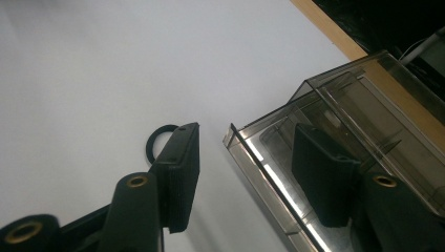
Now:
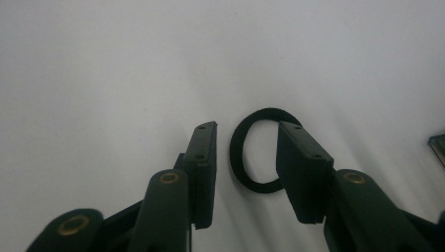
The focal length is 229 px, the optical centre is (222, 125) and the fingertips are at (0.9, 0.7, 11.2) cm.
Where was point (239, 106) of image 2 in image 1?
[148, 126]
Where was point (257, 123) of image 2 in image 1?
[160, 135]
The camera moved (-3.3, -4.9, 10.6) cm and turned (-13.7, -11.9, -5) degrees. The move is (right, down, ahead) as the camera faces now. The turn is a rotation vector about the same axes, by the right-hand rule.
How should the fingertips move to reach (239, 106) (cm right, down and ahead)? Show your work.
Match in image 1: (148, 126)
Lens distortion: small
With the camera's turn undone = (148, 126) rotated by (13.7, 11.9, 5) degrees = (199, 67)
Disparity in x = 199 - 239 = -40 px
Pixels from centre = 199 - 222 = -23 px
Depth = (focal length * move right - pixels from centre * move ahead) / disparity = (229 * (-3.3) - (-23) * 10.6) / (-40) = (-755.7 - (-243.8)) / (-40) = -511.9 / (-40) = 12.8 cm
Right of the camera = (x - centre x) * depth / focal length = (239 - 222) * 12.8 / 229 = 1.0 cm
Down from the camera = (y - centre y) * depth / focal length = (106 - 125) * 12.8 / 229 = -1.1 cm
From the fingertips = (right, down, depth) - fingertips = (1.0, -1.1, 12.8) - (0.9, 0.7, 11.2) = (0.1, -1.8, 1.6) cm
Between the fingers? no
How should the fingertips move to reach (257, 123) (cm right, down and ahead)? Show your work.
Match in image 1: (160, 135)
Lens distortion: small
With the camera's turn undone = (160, 135) rotated by (13.7, 11.9, 5) degrees = (210, 77)
Disparity in x = 210 - 257 = -47 px
Pixels from centre = 210 - 222 = -12 px
Depth = (focal length * move right - pixels from centre * move ahead) / disparity = (229 * (-3.3) - (-12) * 10.6) / (-47) = (-755.7 - (-127.2)) / (-47) = -628.5 / (-47) = 13.4 cm
Right of the camera = (x - centre x) * depth / focal length = (257 - 222) * 13.4 / 229 = 2.0 cm
Down from the camera = (y - centre y) * depth / focal length = (123 - 125) * 13.4 / 229 = -0.1 cm
From the fingertips = (right, down, depth) - fingertips = (2.0, -0.1, 13.4) - (0.9, 0.7, 11.2) = (1.1, -0.8, 2.2) cm
Between the fingers? no
